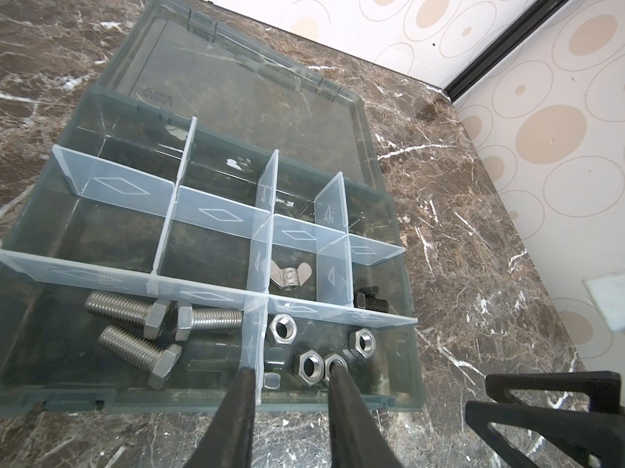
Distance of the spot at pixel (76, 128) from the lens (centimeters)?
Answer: 17.1 centimeters.
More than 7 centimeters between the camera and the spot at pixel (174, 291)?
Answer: yes
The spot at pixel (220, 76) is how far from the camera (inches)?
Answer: Its depth is about 12.4 inches.
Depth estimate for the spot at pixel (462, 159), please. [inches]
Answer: Looks like 21.7 inches.
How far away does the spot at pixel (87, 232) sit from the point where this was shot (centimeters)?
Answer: Roughly 18.7 centimeters from the viewpoint.
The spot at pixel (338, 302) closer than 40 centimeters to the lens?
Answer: yes
